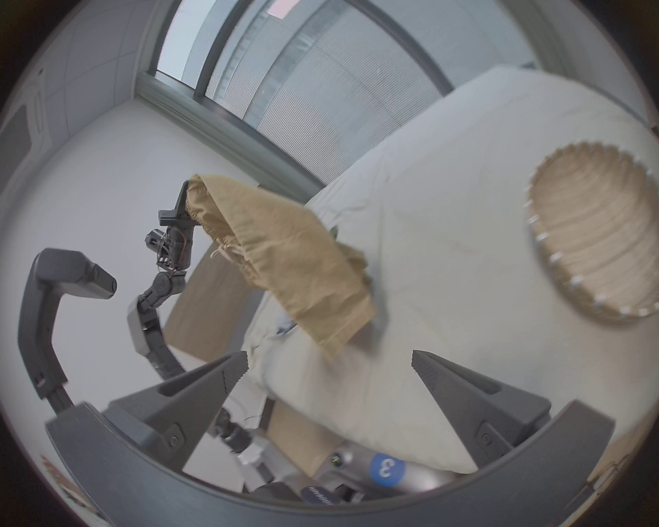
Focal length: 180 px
**Question:** Which sits in front relative to the camera, the surface at (487, 324) or the surface at (399, 281)?
**Answer:** The surface at (487, 324).

**Question:** Hey, which is nearer the camera, the surface at (231, 142) or the surface at (423, 276)?
**Answer:** The surface at (423, 276).

**Question:** What depth would a depth sensor at the camera report for the surface at (300, 130)?
**Answer:** 137.7 cm.

**Question:** Is the surface at (286, 348) less than 100 cm away from where the picture was taken?
**Answer:** Yes.

**Question:** What's the camera's distance to the surface at (336, 153)?
**Answer:** 150.8 cm.

**Question:** Q: distance between the surface at (286, 348) and the surface at (399, 281)?
**Answer:** 47.7 cm.

**Question:** How far from the surface at (487, 324) is the surface at (300, 130)?
**Answer:** 183.0 cm.

